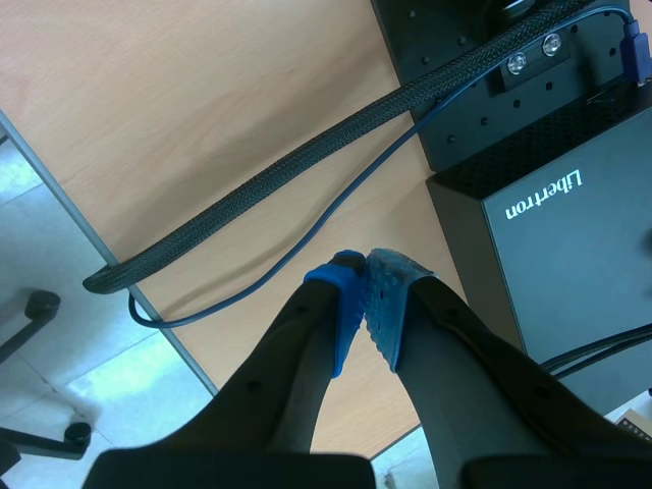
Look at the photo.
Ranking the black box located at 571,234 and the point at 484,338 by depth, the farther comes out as the black box located at 571,234.
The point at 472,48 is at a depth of 28 cm.
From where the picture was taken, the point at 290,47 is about 26 cm away.
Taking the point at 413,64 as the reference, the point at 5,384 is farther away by 72 cm.
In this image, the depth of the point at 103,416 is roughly 109 cm.
